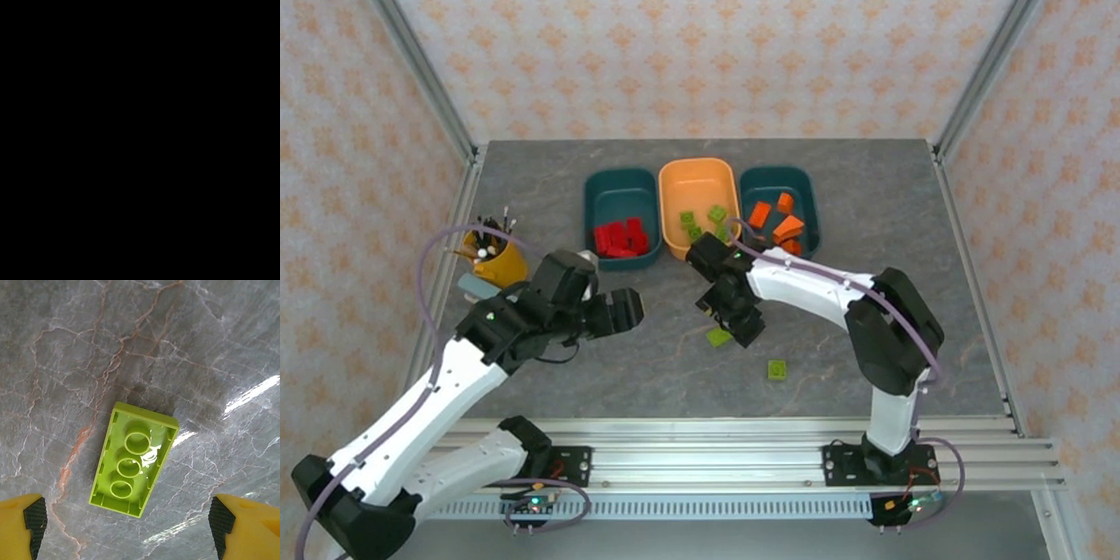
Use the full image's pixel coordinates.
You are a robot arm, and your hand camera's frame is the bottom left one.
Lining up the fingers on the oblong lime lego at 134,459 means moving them 0.4 cm right and 0.3 cm up.
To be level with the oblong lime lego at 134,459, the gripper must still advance 2.6 cm.
